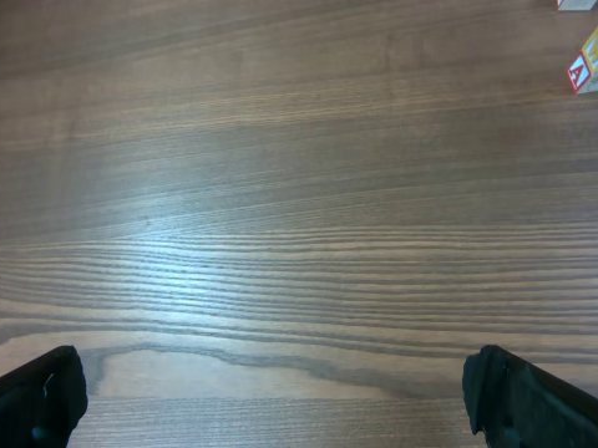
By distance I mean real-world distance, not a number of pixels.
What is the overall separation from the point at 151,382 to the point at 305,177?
0.244m

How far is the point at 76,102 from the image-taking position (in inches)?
18.85

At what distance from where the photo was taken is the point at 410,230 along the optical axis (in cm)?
37.7

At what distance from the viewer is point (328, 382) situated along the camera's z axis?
0.347 m

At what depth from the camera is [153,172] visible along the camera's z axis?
43.3cm

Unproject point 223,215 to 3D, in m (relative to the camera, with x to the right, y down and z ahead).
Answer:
(-0.077, -0.008, 0.407)

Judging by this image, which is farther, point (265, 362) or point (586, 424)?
point (265, 362)

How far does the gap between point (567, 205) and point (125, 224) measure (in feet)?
1.392

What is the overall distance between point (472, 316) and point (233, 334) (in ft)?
0.688

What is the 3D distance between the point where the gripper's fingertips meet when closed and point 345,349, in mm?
272

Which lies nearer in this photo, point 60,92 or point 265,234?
point 265,234

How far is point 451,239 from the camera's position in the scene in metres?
0.369

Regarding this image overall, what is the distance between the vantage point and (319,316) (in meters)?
0.364

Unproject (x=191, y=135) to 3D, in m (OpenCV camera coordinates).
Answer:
(-0.119, -0.098, 0.441)

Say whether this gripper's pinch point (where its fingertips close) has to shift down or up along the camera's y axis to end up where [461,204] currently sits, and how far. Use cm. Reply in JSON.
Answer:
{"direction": "up", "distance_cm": 5.2}

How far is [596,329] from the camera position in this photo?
333mm

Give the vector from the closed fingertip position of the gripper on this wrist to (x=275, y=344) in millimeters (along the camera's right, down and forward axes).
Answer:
(-16, 74, 267)

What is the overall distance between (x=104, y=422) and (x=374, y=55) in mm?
455

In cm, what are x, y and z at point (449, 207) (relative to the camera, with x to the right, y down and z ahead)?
(13.8, -1.5, 37.9)

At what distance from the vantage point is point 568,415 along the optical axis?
67mm

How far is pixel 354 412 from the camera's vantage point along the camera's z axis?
1.106 feet

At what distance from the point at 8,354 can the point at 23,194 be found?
0.578 feet

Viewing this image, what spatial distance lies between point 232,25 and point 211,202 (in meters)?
0.227

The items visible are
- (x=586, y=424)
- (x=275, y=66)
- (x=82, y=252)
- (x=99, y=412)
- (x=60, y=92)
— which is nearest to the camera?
(x=586, y=424)

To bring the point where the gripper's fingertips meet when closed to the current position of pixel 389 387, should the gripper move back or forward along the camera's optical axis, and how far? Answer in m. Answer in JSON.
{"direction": "forward", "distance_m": 0.244}

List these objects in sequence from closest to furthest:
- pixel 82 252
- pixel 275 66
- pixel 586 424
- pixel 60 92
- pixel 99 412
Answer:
pixel 586 424, pixel 99 412, pixel 82 252, pixel 275 66, pixel 60 92

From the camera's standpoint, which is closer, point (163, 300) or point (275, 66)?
point (163, 300)
